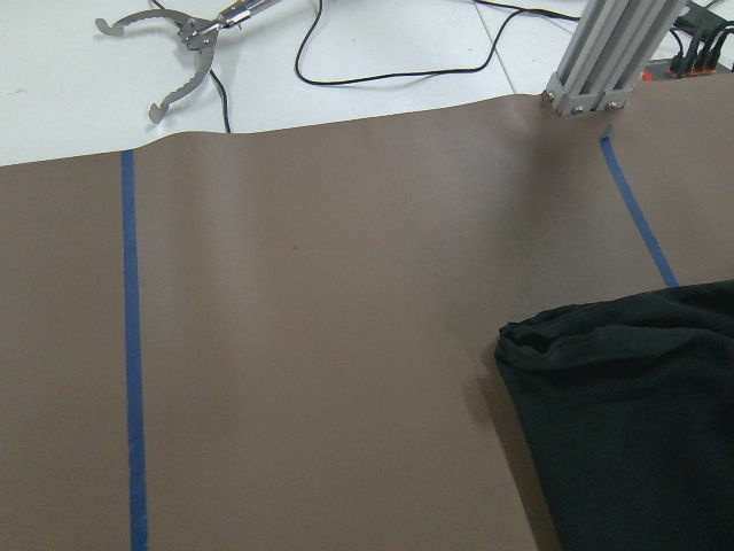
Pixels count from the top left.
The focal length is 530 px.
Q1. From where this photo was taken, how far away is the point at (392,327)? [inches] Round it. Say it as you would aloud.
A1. fifteen inches

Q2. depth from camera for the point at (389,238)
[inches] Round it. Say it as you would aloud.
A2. sixteen inches

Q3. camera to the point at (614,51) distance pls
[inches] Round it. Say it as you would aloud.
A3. sixteen inches

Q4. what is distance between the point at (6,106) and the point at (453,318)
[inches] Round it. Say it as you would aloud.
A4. twenty-one inches

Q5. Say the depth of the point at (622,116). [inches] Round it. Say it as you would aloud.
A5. nineteen inches

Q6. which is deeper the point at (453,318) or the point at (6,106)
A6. the point at (6,106)

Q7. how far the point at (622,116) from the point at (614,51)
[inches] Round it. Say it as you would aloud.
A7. three inches

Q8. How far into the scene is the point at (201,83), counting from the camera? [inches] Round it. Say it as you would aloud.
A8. twenty-four inches

